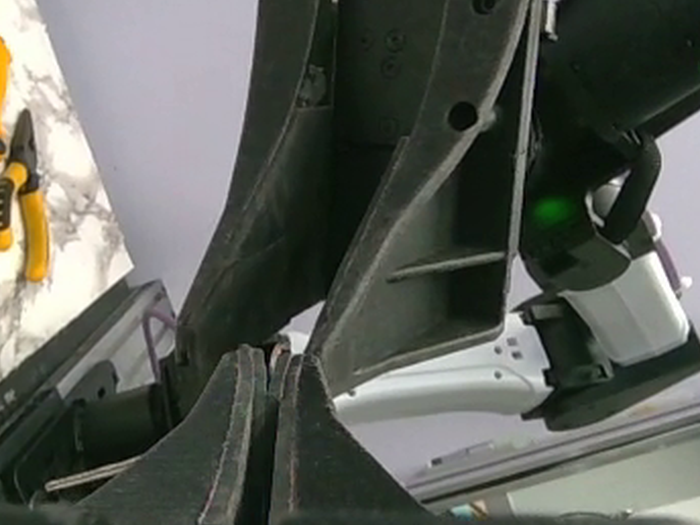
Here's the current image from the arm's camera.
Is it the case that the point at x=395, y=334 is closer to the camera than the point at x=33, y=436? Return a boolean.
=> true
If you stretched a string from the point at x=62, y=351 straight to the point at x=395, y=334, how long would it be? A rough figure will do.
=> Straight line: 42cm.
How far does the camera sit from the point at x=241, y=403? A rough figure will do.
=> 11cm or so.
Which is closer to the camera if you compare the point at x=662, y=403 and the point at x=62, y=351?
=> The point at x=62, y=351 is closest.
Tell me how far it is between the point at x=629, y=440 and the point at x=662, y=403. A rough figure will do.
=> Approximately 5cm.
